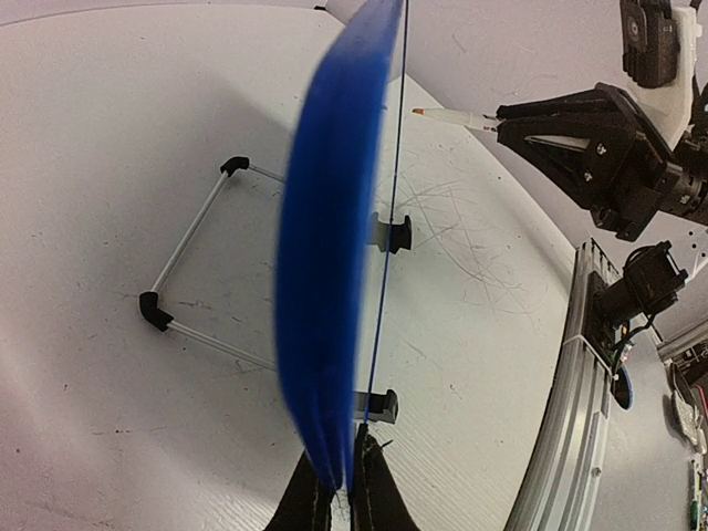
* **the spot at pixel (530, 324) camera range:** 15.5 inches
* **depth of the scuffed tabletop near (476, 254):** 16.2 inches
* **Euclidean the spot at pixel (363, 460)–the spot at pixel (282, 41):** 22.1 inches
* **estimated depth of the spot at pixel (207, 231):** 10.0 inches
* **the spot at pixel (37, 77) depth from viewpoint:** 9.5 inches
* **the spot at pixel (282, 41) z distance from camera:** 19.3 inches
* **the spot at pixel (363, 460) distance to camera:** 3.1 inches
